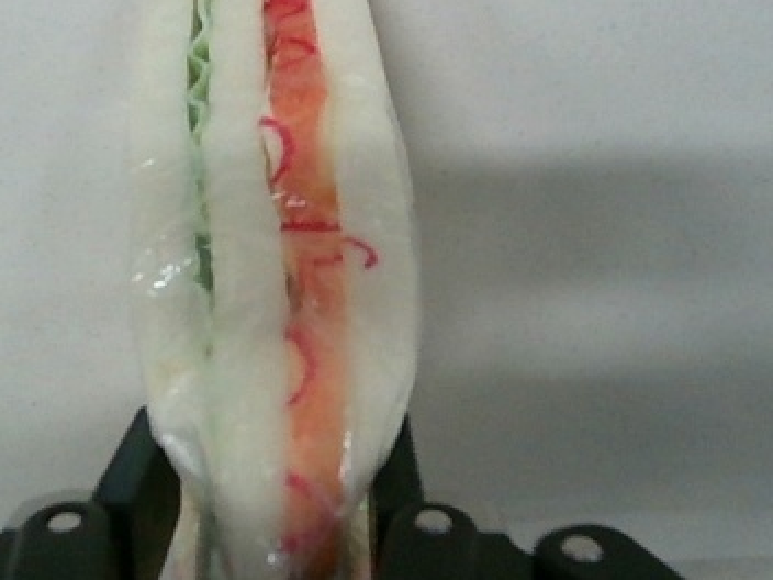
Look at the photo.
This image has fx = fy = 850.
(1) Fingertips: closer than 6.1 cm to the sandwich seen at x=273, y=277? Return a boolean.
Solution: True
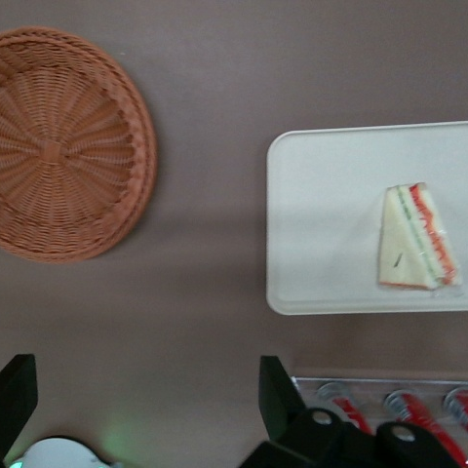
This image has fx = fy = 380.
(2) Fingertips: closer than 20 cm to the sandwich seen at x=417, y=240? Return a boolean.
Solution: False
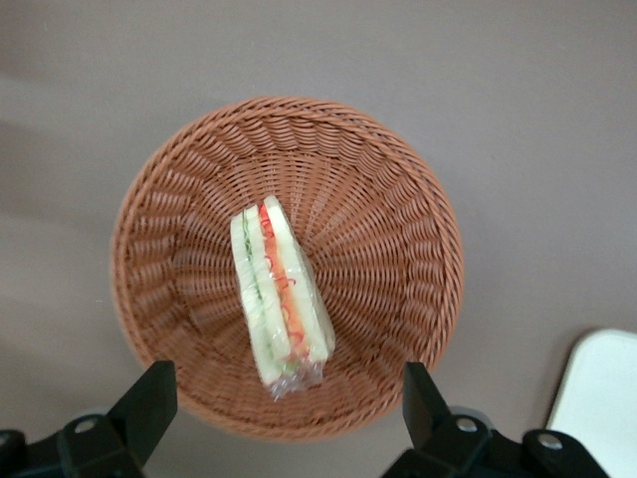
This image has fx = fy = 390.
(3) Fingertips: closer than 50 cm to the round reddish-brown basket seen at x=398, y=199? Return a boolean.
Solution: True
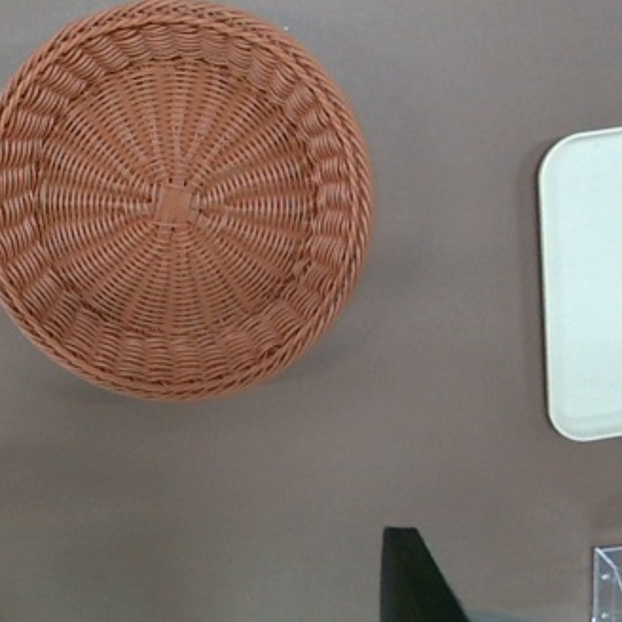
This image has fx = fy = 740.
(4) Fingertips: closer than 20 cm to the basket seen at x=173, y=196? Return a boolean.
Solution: False
